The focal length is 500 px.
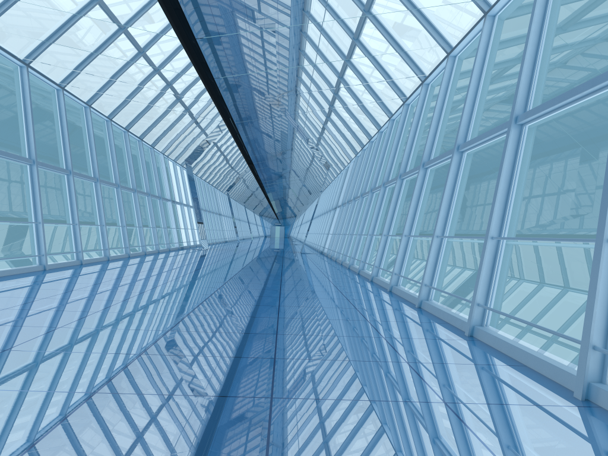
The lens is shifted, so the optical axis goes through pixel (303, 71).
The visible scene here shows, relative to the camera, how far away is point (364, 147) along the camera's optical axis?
2108 centimetres

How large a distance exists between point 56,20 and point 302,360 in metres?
6.38

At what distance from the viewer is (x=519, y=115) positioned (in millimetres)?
5642

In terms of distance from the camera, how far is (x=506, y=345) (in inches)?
168

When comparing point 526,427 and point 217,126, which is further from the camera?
point 217,126

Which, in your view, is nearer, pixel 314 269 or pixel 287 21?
pixel 287 21

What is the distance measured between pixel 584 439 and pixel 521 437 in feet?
1.02

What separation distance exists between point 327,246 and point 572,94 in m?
21.3

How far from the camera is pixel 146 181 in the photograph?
20884mm

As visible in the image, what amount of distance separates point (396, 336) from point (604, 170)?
38541mm

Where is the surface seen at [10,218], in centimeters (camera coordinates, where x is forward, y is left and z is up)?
(3050, 1781, -895)

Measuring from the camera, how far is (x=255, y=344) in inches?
168

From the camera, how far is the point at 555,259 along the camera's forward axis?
3095 cm

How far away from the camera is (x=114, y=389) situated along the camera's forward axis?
9.68 feet

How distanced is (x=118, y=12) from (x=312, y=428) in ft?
18.7

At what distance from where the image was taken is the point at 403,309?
6698 mm

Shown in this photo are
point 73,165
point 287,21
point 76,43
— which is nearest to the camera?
point 287,21

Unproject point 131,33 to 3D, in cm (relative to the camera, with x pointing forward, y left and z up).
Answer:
(762, 262, 57)

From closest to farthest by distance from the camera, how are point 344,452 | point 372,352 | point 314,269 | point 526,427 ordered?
1. point 344,452
2. point 526,427
3. point 372,352
4. point 314,269

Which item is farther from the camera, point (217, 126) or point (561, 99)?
point (217, 126)

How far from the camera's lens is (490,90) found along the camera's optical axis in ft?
112

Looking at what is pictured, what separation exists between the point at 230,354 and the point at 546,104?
12.2 feet

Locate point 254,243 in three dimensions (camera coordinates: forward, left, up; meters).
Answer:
(40.71, 4.01, -13.96)
